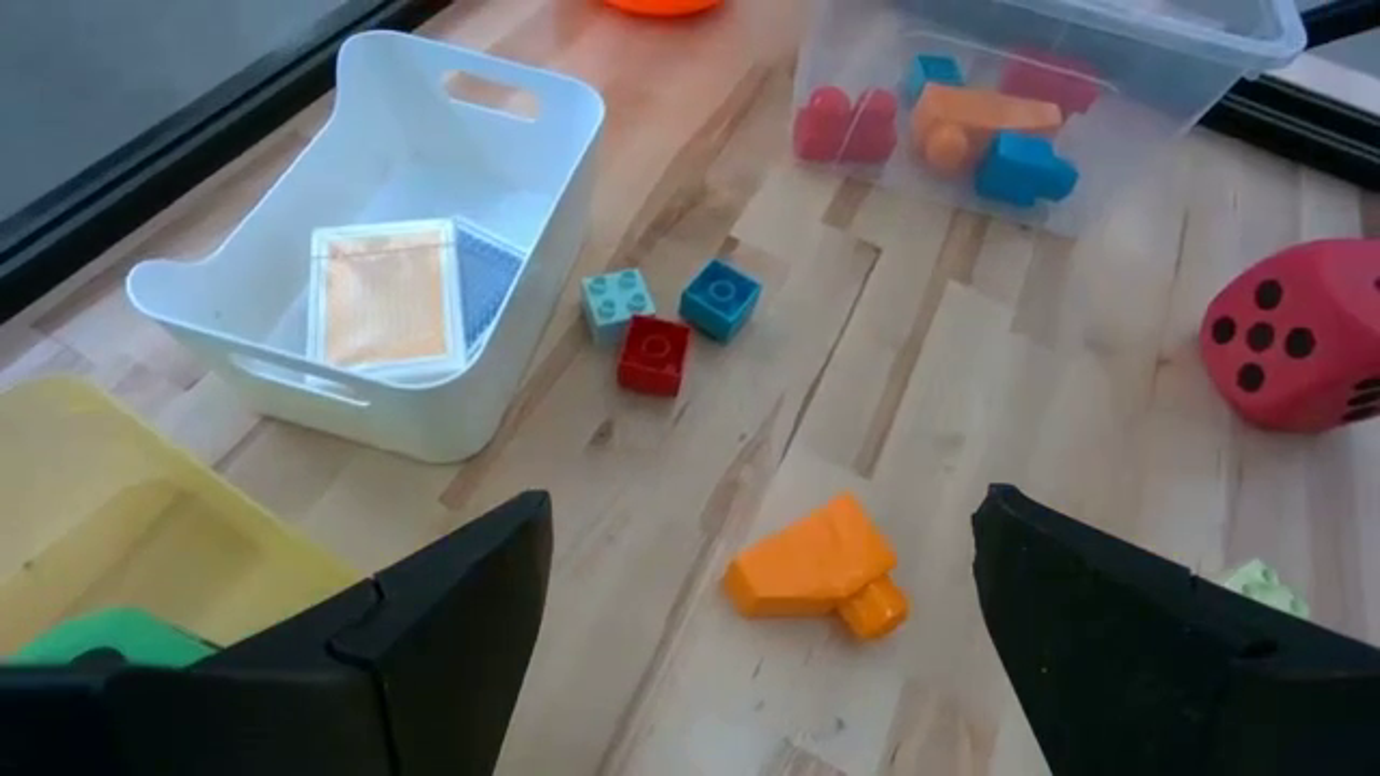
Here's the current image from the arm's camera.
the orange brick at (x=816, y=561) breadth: 3.7cm.
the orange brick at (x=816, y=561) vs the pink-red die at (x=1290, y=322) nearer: The orange brick.
